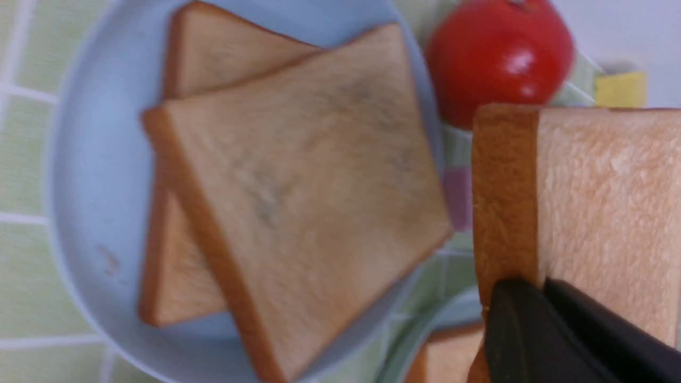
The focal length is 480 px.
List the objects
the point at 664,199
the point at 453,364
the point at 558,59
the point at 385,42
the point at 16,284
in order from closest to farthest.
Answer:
1. the point at 664,199
2. the point at 16,284
3. the point at 385,42
4. the point at 558,59
5. the point at 453,364

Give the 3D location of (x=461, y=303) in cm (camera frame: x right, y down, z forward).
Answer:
(7.3, 6.5, 29.6)

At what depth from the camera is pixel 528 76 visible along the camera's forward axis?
0.233 metres

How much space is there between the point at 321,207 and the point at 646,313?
11.0 centimetres

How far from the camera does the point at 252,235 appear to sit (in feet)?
0.545

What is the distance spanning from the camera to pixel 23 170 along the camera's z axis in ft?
0.491

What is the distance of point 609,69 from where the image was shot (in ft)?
1.528

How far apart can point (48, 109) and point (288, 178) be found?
0.080 meters

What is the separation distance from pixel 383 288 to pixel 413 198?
0.045 meters

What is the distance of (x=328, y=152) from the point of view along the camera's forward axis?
0.621 ft

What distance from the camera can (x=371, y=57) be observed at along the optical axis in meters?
0.204

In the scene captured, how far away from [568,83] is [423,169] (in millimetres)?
278

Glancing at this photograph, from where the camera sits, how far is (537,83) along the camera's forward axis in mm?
236

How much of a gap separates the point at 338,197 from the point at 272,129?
0.132 feet

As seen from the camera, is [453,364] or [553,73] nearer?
[553,73]

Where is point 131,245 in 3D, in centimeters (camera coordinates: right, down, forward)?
(-7.3, 1.7, 16.8)

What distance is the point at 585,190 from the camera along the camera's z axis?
11.2cm

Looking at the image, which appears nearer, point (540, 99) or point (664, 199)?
point (664, 199)

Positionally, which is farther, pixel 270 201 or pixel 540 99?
pixel 540 99

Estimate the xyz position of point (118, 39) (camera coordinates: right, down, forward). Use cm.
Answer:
(-7.4, -5.2, 16.0)

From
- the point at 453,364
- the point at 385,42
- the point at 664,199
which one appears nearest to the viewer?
the point at 664,199

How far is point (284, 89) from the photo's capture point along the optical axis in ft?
0.571

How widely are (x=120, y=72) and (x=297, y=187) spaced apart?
2.81 inches
